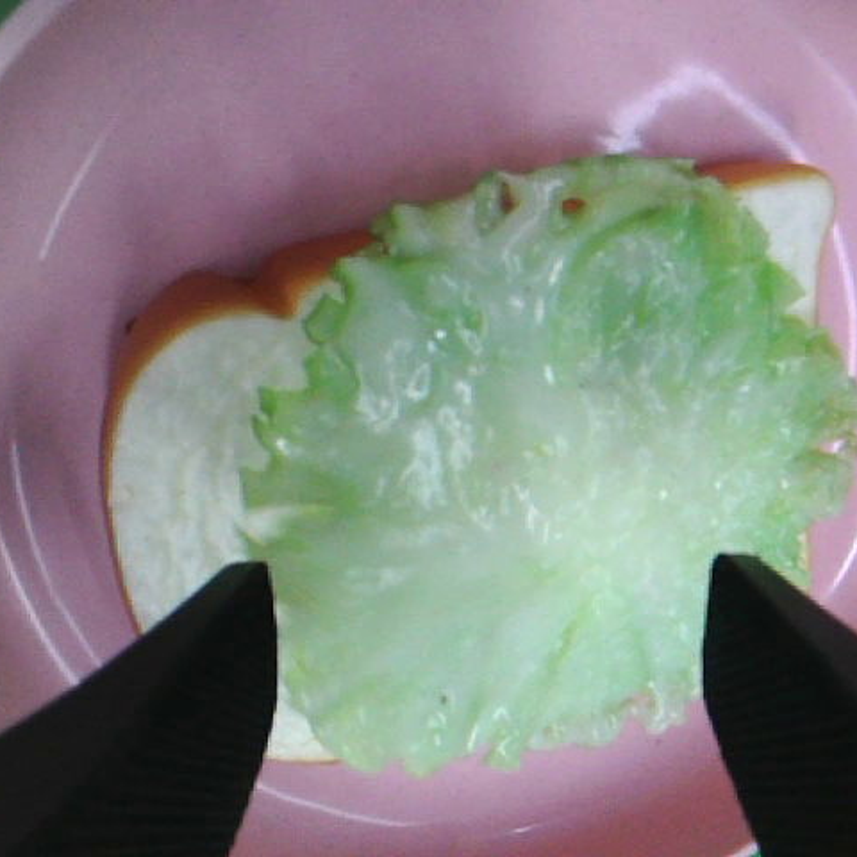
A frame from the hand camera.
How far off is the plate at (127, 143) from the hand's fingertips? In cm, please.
8.6 centimeters
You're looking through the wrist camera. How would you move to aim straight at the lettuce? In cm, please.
Right: 1.4 centimeters, then up: 1.7 centimeters
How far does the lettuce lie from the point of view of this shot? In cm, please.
15.1 centimeters
